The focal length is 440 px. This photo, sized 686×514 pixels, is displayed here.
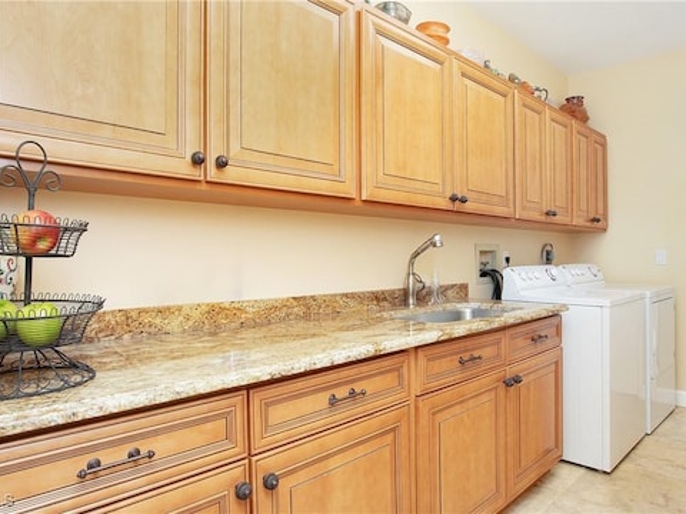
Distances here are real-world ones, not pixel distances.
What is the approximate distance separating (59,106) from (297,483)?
3.34ft

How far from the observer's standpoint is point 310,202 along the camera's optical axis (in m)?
1.51

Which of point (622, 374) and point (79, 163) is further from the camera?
point (622, 374)

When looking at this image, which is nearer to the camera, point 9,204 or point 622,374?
point 9,204

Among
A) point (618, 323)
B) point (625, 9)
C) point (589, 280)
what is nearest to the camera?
point (618, 323)

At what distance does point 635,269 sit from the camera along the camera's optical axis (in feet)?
10.8

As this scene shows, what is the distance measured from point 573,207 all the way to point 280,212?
2.08 m

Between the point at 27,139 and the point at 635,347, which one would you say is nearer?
the point at 27,139

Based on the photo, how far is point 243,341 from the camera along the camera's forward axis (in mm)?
1313

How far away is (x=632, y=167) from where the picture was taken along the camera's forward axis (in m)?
3.28

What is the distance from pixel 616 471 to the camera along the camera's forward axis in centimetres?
215

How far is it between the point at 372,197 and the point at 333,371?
2.26 ft

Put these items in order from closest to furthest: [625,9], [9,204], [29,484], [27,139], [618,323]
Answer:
[29,484]
[27,139]
[9,204]
[618,323]
[625,9]

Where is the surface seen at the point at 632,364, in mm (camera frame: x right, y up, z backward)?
(1634, -610, -2353)

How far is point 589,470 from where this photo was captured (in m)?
2.18

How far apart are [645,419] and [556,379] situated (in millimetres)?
1008

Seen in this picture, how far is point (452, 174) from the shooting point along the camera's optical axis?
6.21ft

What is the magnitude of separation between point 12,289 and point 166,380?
517 millimetres

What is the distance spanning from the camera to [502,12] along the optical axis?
2.71 m

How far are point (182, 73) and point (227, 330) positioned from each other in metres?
0.81

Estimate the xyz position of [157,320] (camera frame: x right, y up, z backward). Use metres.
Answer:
(-0.57, -0.20, -1.46)

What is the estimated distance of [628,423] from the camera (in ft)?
7.57

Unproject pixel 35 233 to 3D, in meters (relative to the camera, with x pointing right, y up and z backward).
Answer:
(-0.57, 0.04, -0.89)
